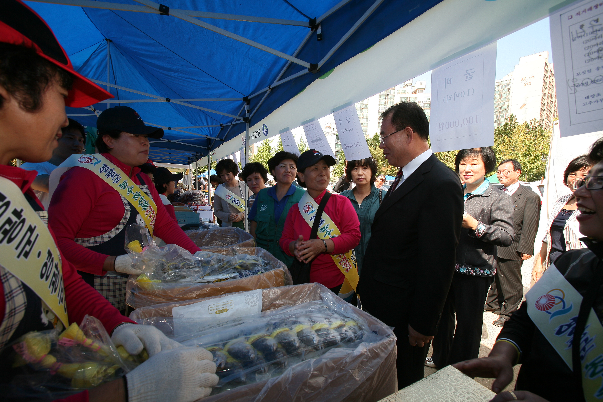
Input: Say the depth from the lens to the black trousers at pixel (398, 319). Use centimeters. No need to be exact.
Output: about 125 cm
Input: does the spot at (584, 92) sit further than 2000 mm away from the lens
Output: no
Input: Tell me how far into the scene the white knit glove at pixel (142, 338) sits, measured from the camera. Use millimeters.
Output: about 801 mm
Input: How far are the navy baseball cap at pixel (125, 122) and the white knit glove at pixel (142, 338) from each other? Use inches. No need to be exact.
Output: about 34 in
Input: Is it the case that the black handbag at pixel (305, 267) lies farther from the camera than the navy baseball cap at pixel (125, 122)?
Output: yes
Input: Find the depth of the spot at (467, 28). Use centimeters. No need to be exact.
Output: about 109 cm
